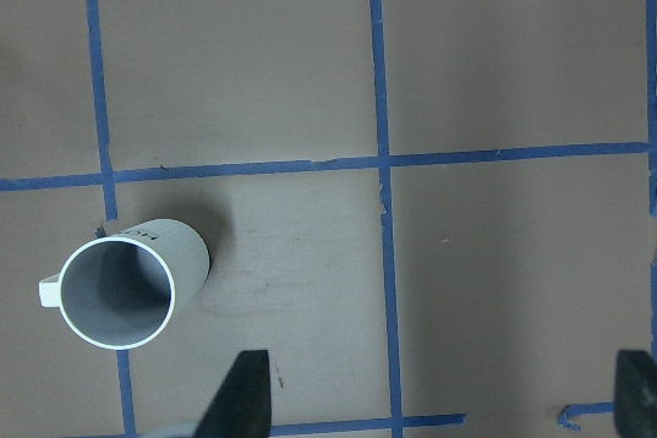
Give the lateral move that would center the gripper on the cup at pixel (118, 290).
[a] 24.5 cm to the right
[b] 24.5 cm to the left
b
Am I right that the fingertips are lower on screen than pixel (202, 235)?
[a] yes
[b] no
a
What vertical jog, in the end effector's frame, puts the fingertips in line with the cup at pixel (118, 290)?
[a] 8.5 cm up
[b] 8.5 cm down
b
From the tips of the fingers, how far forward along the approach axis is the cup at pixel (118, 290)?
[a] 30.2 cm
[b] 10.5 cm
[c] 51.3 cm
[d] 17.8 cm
a
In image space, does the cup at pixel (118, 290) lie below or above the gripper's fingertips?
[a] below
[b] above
b
